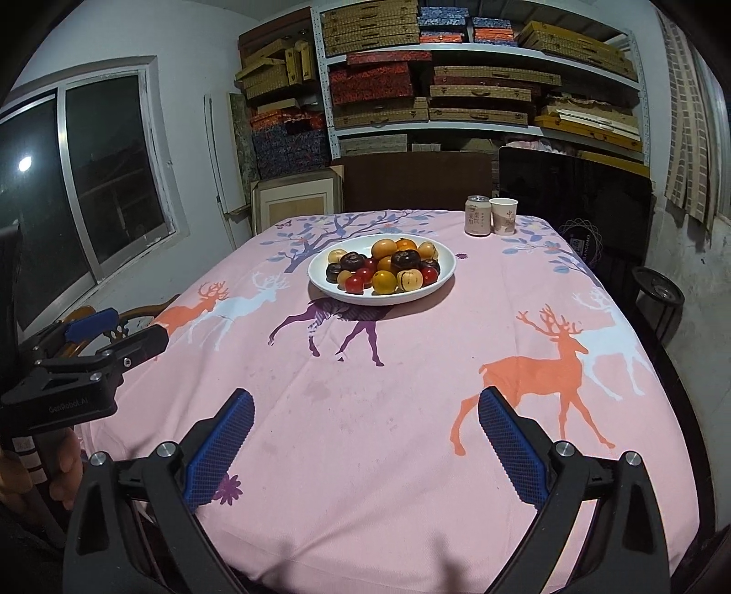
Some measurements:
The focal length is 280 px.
**From where this photo was taken, how far away is the spot at (290, 485)? [m]**
0.210 meters

**Locate a pink deer-print tablecloth and estimate the distance from the camera (m).**
(389, 411), 0.273 meters

**Find the drink can. Give the pixel, then the depth in m.**
(478, 216), 0.600 meters

**What's the z-distance of the paper cup from the camera? [m]**
0.591 meters

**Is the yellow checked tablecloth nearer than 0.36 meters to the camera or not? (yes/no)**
Not visible

